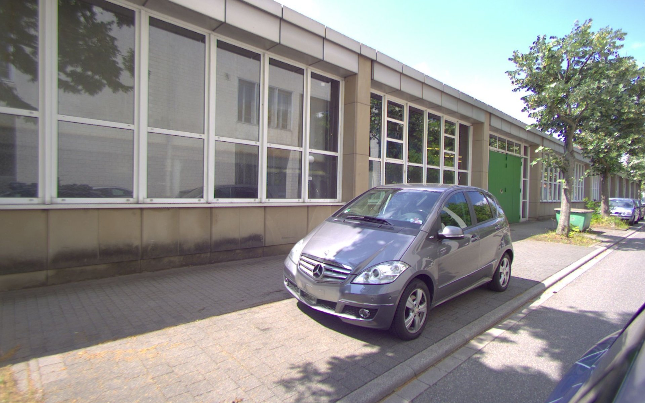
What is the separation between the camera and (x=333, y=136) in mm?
8794

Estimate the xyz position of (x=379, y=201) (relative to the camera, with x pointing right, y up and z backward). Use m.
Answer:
(0.84, -0.05, -4.59)

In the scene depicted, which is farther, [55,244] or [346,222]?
[55,244]

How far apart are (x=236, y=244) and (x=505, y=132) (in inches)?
565

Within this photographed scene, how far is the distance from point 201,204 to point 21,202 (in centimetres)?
242

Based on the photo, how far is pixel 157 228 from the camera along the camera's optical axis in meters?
5.55

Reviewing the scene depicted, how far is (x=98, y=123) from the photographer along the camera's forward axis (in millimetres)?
5098

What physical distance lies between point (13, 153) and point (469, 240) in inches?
297

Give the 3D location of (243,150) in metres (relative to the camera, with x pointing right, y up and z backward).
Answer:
(-1.62, 0.98, -7.23)

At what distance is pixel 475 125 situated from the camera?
1368cm

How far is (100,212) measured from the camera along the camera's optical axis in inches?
197

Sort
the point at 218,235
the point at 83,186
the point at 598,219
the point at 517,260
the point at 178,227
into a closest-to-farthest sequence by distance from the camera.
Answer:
the point at 83,186, the point at 178,227, the point at 218,235, the point at 517,260, the point at 598,219

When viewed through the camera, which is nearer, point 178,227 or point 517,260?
point 178,227

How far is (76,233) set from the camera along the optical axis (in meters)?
4.80

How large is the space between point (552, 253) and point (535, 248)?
794 millimetres

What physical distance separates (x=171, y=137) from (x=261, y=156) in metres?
1.78

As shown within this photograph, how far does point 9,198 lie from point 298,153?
5.38 m

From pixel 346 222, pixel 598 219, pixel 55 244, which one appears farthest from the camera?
pixel 598 219

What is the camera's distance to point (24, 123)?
4.82m

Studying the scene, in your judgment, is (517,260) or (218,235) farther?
(517,260)

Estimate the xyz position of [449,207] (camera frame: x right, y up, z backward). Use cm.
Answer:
(187, -14, -476)

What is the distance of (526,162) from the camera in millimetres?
19159

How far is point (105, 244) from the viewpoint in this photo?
16.6 ft
